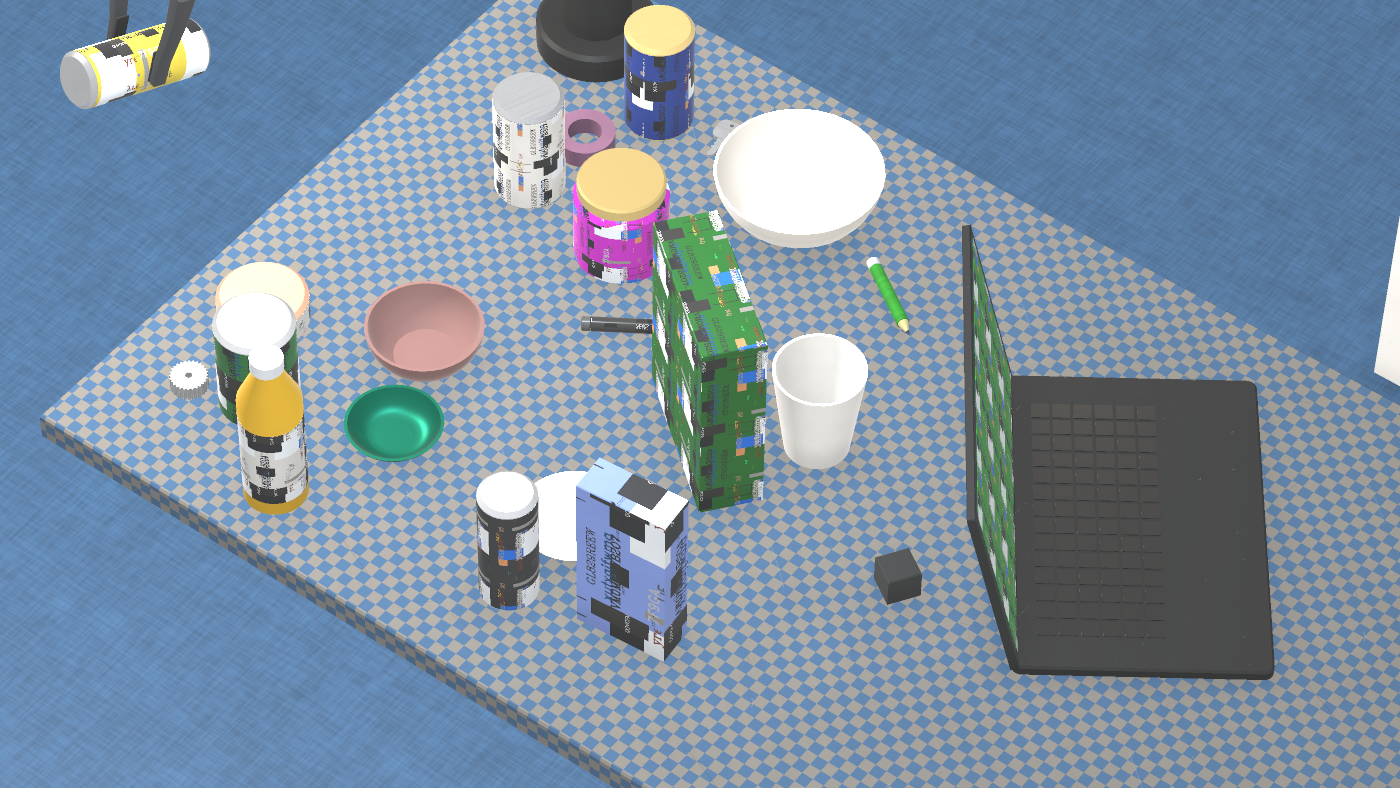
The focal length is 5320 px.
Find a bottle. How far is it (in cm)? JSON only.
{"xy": [271, 435], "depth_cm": 460.5}
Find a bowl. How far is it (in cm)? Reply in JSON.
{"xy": [424, 330], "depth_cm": 482.4}
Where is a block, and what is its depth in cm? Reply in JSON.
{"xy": [897, 576], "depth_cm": 461.0}
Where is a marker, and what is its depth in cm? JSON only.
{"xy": [888, 293], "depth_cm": 485.1}
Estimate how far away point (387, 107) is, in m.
5.012
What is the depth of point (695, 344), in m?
4.552
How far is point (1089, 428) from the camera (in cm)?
474.6
